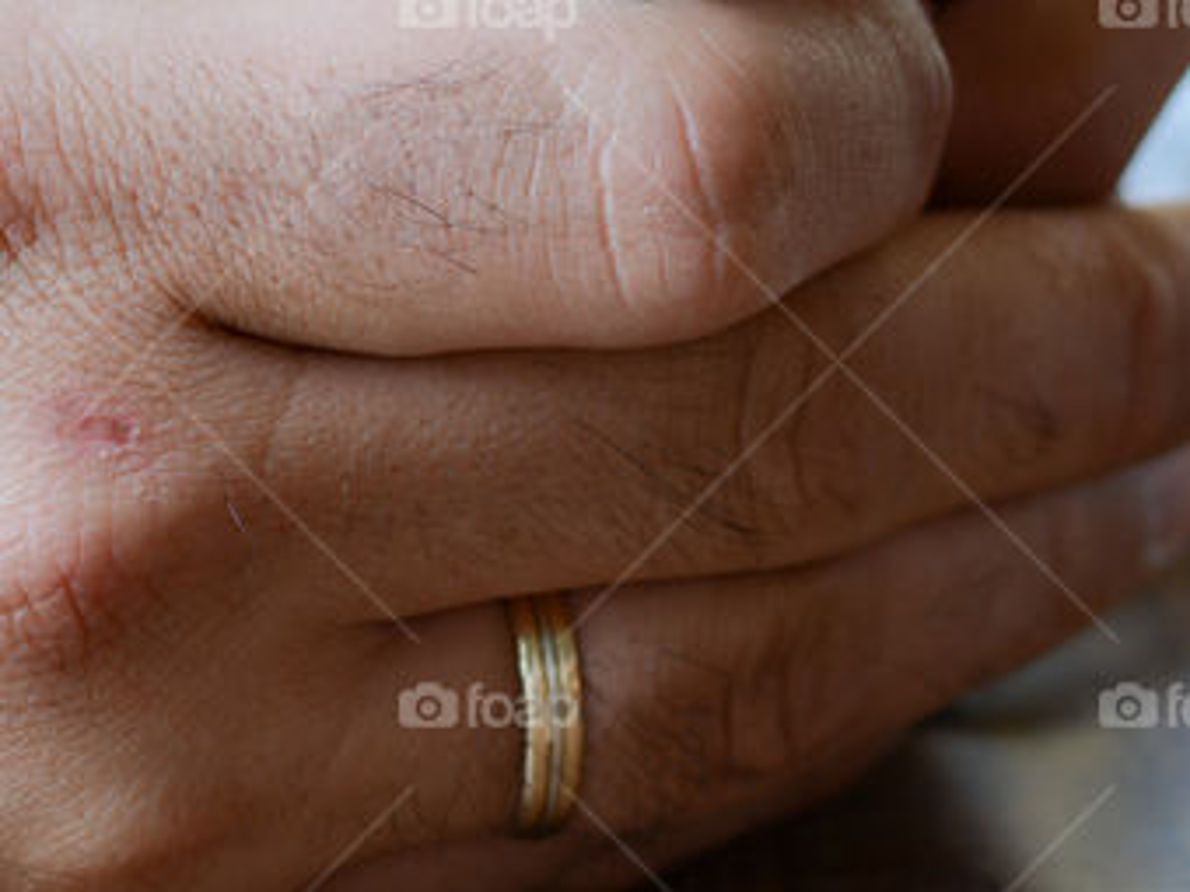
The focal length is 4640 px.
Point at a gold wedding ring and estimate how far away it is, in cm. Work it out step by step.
Location: (547, 711)
Edge pixels: (547, 599), (551, 834)
Span in pixels = sqrt((551 - 547)^2 + (834 - 599)^2) = 235 px
Actual span: about 2.1 cm
Distance from the camera = focal length * actual span / span in pixels = 4640 * 2.1 / 235 = 41.5 cm
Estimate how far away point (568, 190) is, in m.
0.380
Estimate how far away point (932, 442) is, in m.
0.424
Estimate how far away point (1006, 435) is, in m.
0.428
